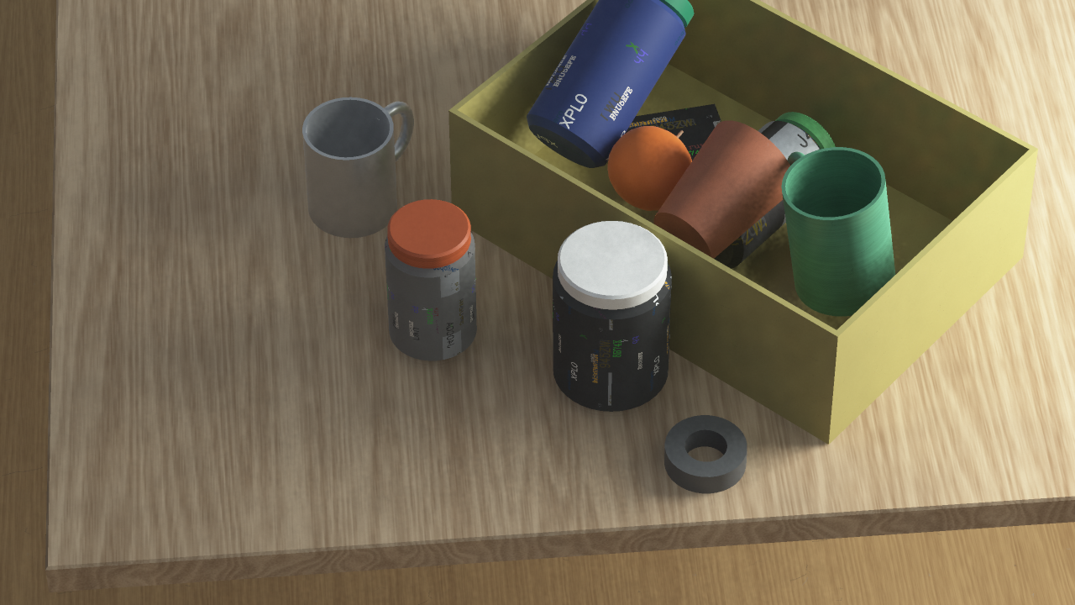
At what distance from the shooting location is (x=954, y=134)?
2686mm

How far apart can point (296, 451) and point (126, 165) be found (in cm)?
35.0

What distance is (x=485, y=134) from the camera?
265.6cm

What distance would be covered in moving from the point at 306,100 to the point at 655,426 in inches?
18.28

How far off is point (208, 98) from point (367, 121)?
18.3 centimetres

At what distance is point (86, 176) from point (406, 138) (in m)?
0.27

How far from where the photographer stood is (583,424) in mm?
2603

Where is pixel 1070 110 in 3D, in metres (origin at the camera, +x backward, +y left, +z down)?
(-2.842, -0.445, -0.160)

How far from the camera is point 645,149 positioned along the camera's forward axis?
8.714 feet

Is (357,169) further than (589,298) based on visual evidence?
Yes

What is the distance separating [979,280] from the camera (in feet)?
8.77

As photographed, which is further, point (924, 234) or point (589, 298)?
point (924, 234)

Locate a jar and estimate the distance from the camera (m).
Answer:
(431, 280), 2.576 m

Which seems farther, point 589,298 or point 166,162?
point 166,162

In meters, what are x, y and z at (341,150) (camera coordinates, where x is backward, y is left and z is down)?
(-2.767, 0.160, -0.123)

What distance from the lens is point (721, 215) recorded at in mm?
2591

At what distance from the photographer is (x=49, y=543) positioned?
8.280 feet

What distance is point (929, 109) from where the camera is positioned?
2689 millimetres

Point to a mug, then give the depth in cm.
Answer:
[837, 228], 254.1 cm
